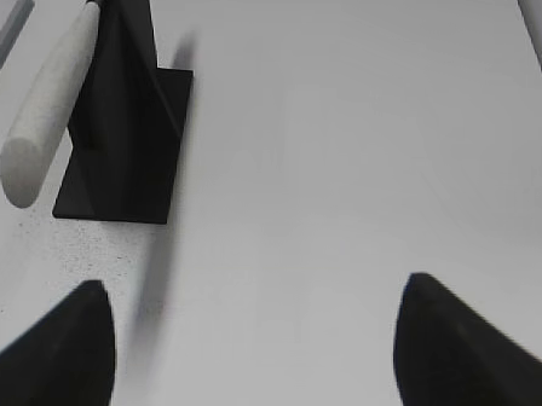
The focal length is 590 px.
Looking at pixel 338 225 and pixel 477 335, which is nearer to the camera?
pixel 477 335

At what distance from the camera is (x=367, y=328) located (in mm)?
374

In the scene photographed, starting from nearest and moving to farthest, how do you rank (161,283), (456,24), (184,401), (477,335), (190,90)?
(477,335)
(184,401)
(161,283)
(190,90)
(456,24)

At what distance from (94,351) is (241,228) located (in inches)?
12.19

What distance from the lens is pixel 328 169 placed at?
1.476 feet

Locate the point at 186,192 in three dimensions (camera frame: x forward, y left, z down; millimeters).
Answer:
(430, 61, -7)

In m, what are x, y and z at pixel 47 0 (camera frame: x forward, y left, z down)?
(0.552, 0.207, -0.188)

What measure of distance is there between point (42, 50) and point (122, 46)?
0.588ft

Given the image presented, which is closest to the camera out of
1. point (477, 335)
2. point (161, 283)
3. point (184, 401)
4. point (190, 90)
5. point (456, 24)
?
point (477, 335)

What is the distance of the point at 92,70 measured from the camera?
31.9cm

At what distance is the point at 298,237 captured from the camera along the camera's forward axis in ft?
1.352

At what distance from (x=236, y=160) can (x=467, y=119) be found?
0.640ft

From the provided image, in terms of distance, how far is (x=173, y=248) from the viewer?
401 mm

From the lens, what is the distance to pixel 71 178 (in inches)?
16.76

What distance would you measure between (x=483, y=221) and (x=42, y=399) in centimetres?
39.2

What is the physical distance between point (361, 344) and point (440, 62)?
28.5 centimetres

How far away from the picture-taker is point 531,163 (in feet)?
1.525

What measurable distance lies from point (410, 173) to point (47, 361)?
0.394 meters

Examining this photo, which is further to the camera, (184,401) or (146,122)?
(146,122)

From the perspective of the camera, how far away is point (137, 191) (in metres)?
0.422

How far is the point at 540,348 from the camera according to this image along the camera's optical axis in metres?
0.374

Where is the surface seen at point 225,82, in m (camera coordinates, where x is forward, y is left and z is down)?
(0.501, 0.038, -0.102)
